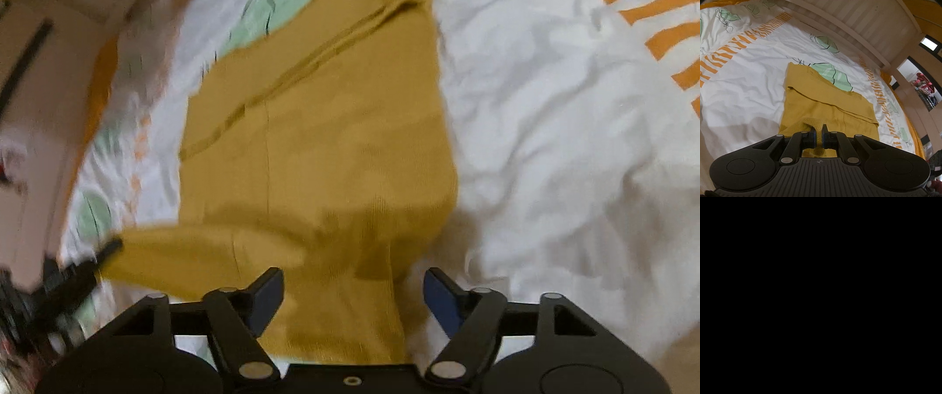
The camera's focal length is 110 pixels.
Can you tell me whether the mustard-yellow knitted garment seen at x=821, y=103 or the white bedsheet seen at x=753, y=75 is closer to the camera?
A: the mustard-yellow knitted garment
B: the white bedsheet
B: the white bedsheet
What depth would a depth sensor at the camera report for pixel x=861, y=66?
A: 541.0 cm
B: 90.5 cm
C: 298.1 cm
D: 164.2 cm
B: 90.5 cm
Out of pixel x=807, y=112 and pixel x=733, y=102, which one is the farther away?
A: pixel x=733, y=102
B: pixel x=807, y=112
B: pixel x=807, y=112
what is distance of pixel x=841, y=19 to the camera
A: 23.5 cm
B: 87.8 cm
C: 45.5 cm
B: 87.8 cm
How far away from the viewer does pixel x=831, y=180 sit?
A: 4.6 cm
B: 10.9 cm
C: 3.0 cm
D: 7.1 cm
A: 4.6 cm
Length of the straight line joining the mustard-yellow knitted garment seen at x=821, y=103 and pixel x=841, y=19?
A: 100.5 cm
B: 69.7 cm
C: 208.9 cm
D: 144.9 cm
A: 100.5 cm
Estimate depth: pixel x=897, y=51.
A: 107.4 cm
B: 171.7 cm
A: 107.4 cm
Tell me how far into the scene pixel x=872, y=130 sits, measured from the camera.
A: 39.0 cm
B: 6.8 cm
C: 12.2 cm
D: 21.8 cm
A: 39.0 cm
